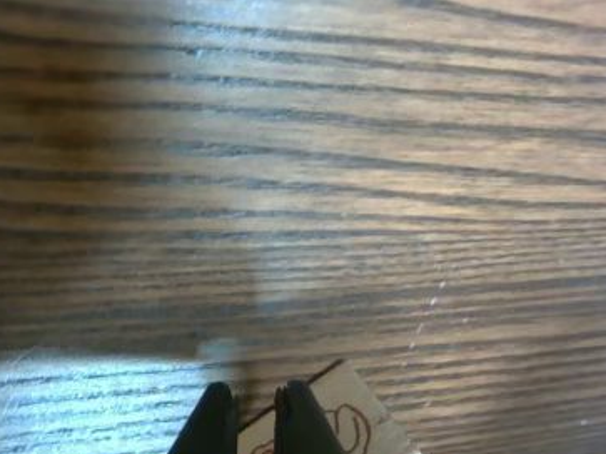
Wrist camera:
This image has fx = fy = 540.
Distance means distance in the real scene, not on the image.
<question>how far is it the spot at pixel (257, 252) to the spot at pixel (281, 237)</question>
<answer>5 millimeters</answer>
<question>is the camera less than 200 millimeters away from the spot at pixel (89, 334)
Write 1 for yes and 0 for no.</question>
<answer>1</answer>
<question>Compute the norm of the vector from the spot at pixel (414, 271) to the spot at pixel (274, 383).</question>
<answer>38 millimeters</answer>
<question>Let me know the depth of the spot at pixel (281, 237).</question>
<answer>104 millimeters</answer>
